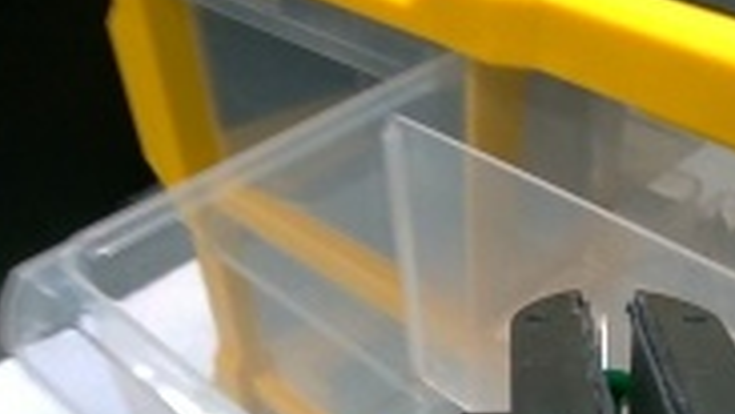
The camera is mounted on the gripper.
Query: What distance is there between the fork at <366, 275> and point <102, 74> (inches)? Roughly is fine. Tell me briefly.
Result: There isn't a fork in this view.
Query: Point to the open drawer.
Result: <287, 255>
